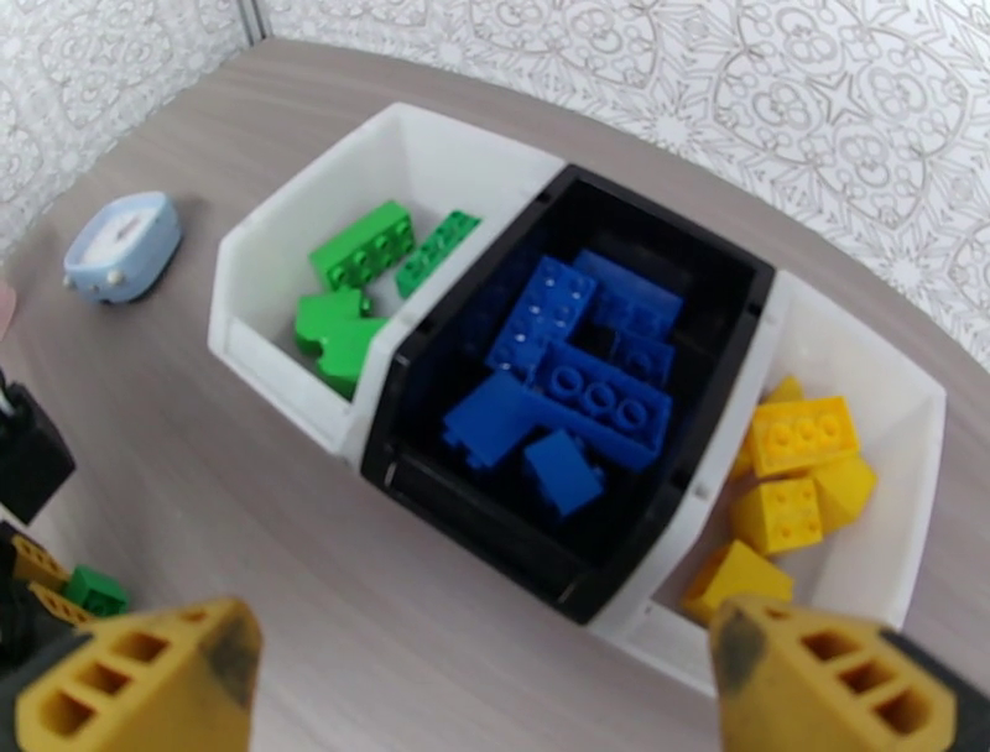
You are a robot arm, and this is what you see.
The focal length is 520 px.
How far away does the yellow lego near <812, 432> sit from the point where this was shot?
[a] 5.7 centimetres
[b] 13.7 centimetres
[c] 21.3 centimetres
[d] 8.9 centimetres
c
Along its longest axis, how long is the blue brick near <568, 481>?
[a] 1.5 centimetres
[b] 2.2 centimetres
[c] 4.7 centimetres
[d] 3.2 centimetres
d
How wide is the blue brick near <568, 481> where the fingers would close on it?
[a] 4.1 centimetres
[b] 2.2 centimetres
b
